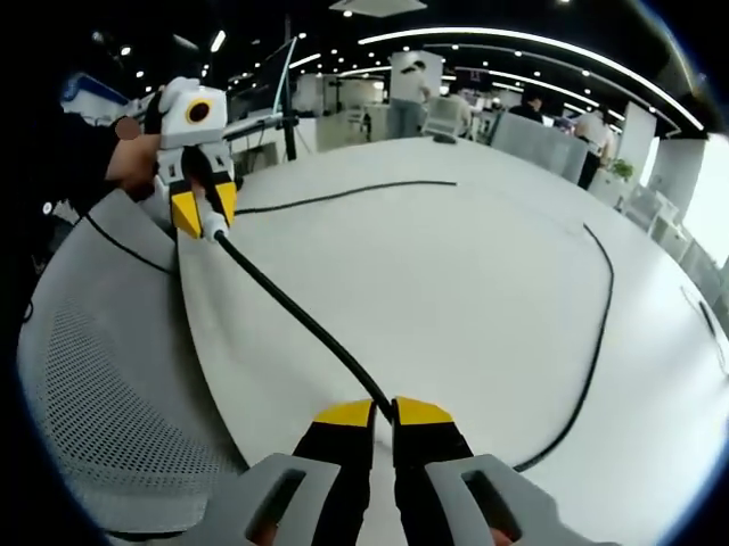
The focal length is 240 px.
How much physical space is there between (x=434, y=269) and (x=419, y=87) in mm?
3533

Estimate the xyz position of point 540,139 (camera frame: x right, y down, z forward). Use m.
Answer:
(0.750, -0.640, 0.747)

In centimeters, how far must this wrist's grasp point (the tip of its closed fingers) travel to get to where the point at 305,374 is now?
7.3

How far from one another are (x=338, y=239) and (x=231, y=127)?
0.49 meters

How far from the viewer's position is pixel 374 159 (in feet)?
1.92

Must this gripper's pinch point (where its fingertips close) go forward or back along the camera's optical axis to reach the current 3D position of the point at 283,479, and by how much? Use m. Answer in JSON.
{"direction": "back", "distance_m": 0.079}

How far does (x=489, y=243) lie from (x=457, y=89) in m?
3.35

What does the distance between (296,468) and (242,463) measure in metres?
0.13

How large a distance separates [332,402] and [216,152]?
0.28 meters

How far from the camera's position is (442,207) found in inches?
14.81

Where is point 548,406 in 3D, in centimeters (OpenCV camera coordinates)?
(14.5, 10.4, 14.1)

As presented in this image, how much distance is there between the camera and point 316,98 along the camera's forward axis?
4.22m

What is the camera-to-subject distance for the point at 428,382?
0.550 ft

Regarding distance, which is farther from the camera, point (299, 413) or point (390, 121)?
point (390, 121)

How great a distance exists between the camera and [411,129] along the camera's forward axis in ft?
9.58

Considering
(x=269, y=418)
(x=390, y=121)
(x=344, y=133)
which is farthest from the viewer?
(x=344, y=133)

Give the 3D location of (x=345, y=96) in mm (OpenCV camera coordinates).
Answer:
(-615, -4091, 4139)

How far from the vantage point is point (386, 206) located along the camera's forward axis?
1.221 feet

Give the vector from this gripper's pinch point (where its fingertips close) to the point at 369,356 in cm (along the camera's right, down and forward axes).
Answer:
(-0.7, -0.2, 5.9)

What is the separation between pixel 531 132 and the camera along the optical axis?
0.76m

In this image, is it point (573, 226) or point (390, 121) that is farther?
point (390, 121)

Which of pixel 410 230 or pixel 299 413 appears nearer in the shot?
pixel 299 413

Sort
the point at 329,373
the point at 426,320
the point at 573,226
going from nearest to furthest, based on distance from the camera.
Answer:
the point at 329,373
the point at 426,320
the point at 573,226

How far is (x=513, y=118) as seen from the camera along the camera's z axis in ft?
2.62

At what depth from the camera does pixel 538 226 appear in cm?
35.3

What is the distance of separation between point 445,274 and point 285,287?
172mm

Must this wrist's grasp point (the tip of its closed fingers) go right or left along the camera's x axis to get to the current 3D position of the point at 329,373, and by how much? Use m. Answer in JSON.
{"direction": "left", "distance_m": 0.037}
